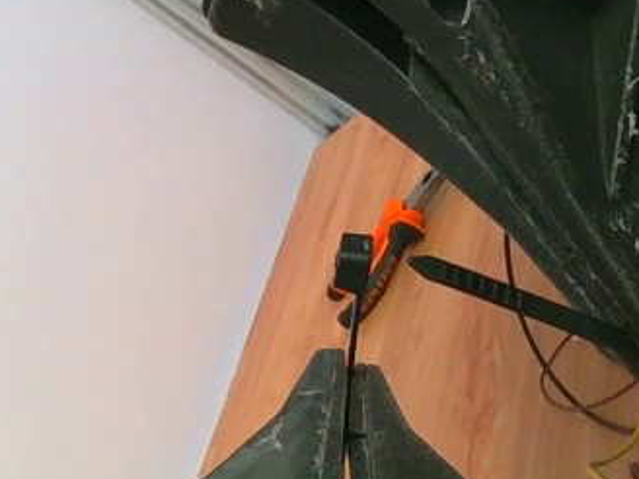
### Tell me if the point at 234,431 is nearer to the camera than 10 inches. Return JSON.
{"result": false}

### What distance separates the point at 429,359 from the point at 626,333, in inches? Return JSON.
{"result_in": 12.8}

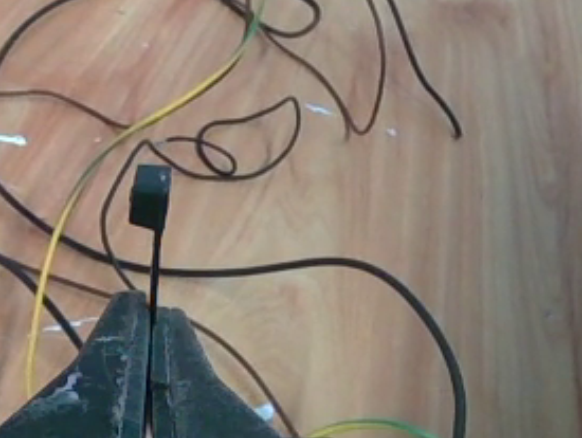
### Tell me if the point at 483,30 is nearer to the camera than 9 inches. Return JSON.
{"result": false}

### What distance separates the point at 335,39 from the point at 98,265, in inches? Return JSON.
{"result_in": 7.6}

